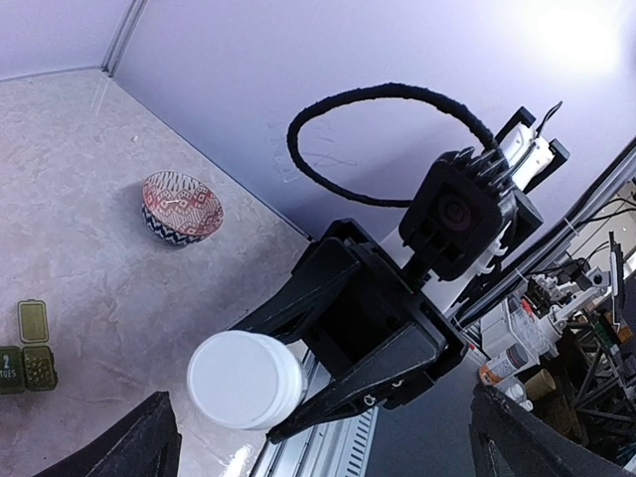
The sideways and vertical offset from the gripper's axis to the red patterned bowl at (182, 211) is 20 centimeters to the left and 9 centimeters down.
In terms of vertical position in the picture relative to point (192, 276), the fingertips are further down.
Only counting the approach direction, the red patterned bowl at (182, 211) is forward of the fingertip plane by 39 centimeters.
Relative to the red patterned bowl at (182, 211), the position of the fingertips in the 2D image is lower.
